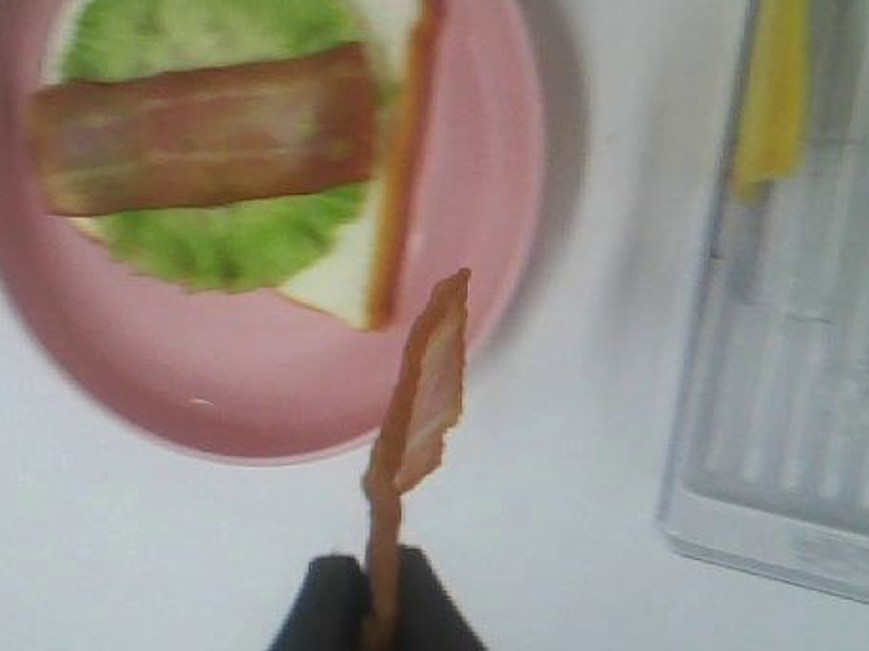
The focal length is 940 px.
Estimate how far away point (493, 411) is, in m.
0.323
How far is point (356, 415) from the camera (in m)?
0.314
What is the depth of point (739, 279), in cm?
29.4
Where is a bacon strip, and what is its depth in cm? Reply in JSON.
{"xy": [260, 129], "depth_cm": 30.3}
